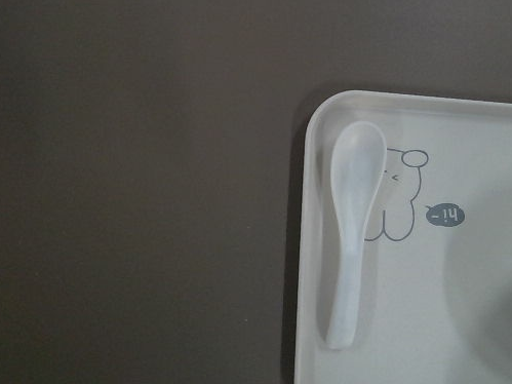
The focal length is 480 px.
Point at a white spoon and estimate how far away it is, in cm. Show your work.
Position in the image: (360, 147)
Endpoints: (327, 345), (365, 121)
Size in the image = √((365 - 327)² + (345 - 121)²) = 227 px
True size ≈ 14.5 cm
Depth = focal length × true size / size in the image = 480 × 14.5 / 227 = 30.7 cm
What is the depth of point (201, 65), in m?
0.309
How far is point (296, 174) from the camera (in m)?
0.316
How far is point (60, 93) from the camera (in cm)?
29.4
